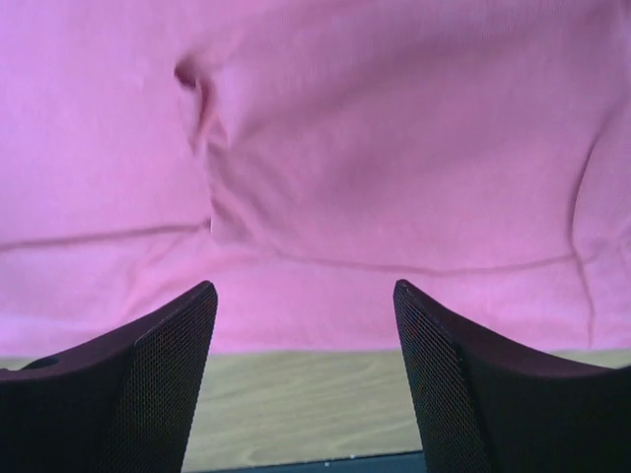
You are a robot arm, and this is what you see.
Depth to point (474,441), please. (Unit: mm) 75
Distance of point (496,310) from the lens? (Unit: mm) 229
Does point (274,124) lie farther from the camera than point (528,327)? no
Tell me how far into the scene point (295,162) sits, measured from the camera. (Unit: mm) 203
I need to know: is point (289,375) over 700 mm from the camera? no
